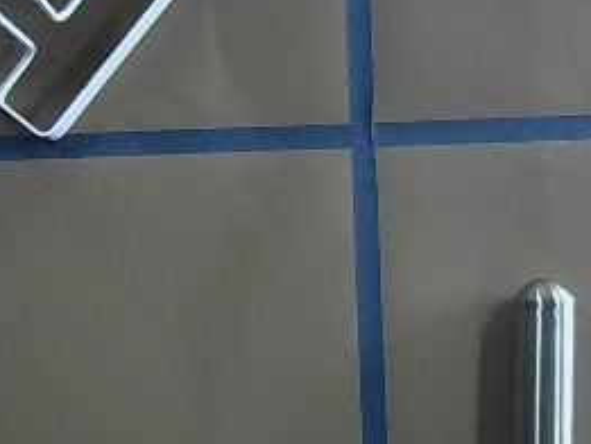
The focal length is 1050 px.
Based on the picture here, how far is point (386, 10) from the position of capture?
42.1 centimetres

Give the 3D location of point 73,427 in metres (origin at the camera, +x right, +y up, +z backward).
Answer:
(-0.087, -0.081, -0.417)

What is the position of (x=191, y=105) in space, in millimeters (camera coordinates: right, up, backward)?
(-41, 46, -421)

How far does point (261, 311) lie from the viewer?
1.369 ft

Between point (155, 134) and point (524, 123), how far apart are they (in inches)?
5.79

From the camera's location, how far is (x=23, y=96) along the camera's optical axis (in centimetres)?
42.2

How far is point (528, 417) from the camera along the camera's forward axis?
403 millimetres

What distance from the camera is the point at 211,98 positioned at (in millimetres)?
421

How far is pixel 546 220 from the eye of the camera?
416 millimetres

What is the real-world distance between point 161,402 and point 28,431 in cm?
5.3

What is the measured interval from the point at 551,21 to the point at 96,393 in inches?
9.19

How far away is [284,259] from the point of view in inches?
16.45

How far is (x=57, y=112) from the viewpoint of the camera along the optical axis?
421 mm

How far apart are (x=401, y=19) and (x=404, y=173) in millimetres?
62

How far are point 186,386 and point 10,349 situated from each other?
0.232ft

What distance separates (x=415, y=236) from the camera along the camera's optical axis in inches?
16.42

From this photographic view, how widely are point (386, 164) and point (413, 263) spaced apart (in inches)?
1.62

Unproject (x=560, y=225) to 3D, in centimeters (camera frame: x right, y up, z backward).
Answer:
(10.6, -0.1, -41.6)
